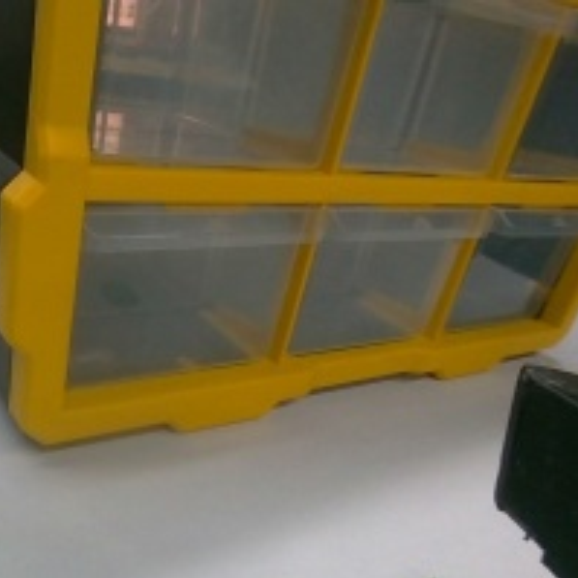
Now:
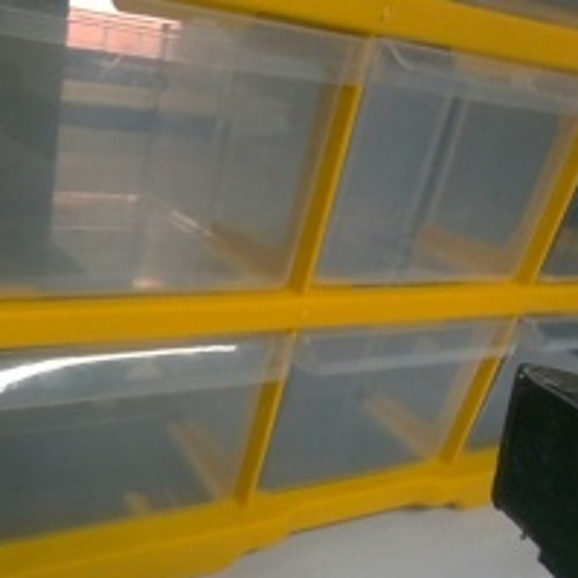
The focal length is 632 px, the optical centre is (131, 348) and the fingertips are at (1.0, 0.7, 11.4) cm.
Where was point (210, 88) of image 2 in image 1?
out of view
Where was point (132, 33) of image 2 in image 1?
out of view
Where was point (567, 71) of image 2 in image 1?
out of view
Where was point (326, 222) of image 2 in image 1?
[352, 114]
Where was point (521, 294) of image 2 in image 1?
[492, 187]
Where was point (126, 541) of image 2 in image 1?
[190, 385]
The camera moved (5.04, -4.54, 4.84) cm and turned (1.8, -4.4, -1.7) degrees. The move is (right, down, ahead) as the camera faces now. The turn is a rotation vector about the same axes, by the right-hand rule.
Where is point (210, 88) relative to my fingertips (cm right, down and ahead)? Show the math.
Same point in image 1: out of view, so can't triangulate
Depth by eye ≈ 17.3 cm
Right of the camera = (x - centre x) · depth / focal length = (210 - 131) · 17.3 / 632 = 2.2 cm
Down from the camera = (y - centre y) · depth / focal length = (88 - 348) · 17.3 / 632 = -7.1 cm
From the fingertips = (right, down, depth) - fingertips = (2.2, -7.1, 17.3) - (1.0, 0.7, 11.4) = (1.2, -7.8, 5.9) cm
Would the fingertips close on that exact spot? no
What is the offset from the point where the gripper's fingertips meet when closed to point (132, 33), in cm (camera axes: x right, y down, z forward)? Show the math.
Same point in image 1: out of view, so can't triangulate
Depth by eye ≈ 15.3 cm
Right of the camera = (x - centre x) · depth / focal length = (132 - 131) · 15.3 / 632 = 0.0 cm
Down from the camera = (y - centre y) · depth / focal length = (33 - 348) · 15.3 / 632 = -7.6 cm
From the fingertips = (right, down, depth) - fingertips = (0.0, -7.6, 15.3) - (1.0, 0.7, 11.4) = (-1.0, -8.3, 3.9) cm
Would the fingertips close on that exact spot? no
